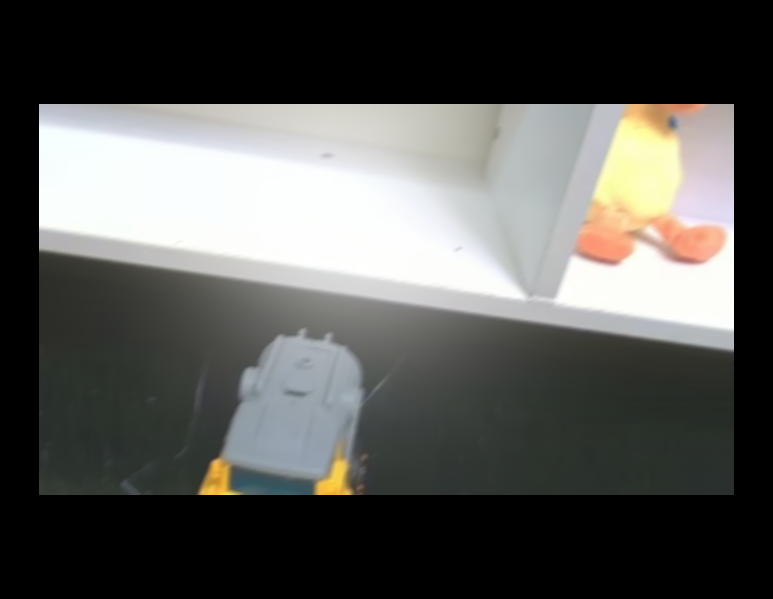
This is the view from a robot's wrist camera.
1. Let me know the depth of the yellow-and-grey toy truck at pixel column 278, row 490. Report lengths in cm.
23.5 centimetres from the camera.
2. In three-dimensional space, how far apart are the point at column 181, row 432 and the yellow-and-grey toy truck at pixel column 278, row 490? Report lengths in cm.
10.0 centimetres or so.
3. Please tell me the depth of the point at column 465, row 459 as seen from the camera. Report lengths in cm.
Approximately 33.1 centimetres.
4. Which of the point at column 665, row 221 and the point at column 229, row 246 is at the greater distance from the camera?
The point at column 665, row 221 is deeper.
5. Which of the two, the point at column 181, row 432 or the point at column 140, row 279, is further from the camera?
Probably the point at column 140, row 279.
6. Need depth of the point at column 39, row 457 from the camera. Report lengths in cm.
Around 28.1 centimetres.
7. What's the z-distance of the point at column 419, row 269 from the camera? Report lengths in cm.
The depth is 31.0 centimetres.
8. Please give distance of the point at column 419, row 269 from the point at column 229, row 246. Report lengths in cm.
Best guess: 9.2 centimetres.
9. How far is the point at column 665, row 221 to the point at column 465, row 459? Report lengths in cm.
~19.4 centimetres
